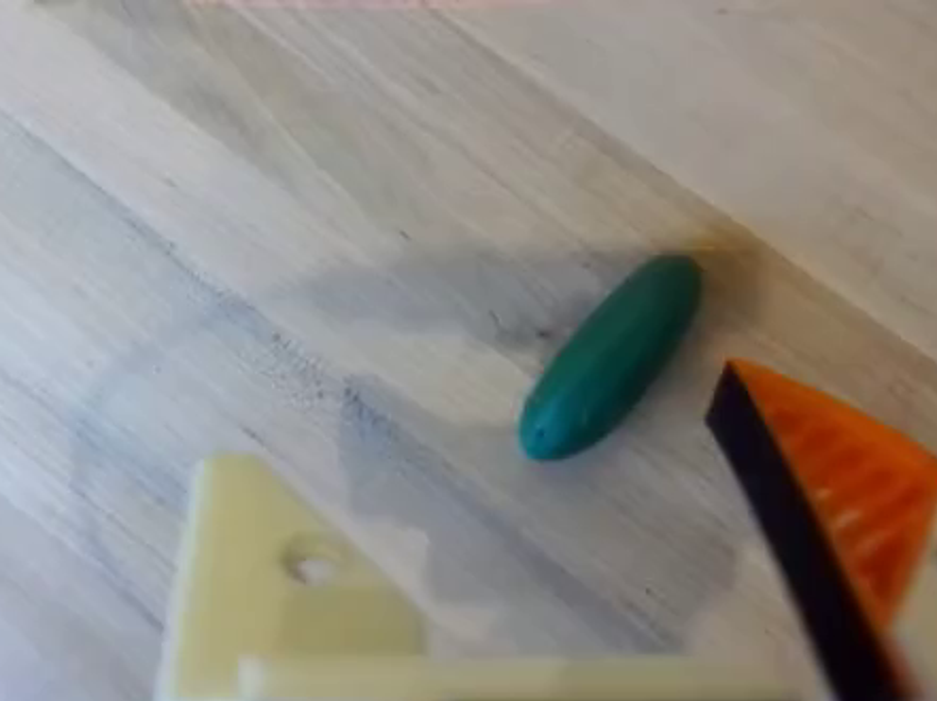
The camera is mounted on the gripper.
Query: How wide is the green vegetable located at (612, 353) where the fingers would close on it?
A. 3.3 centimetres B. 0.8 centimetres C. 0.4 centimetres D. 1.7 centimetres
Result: A
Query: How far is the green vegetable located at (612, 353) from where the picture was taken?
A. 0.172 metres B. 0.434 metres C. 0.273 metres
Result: C
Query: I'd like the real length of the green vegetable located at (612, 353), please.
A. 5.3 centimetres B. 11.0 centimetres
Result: B
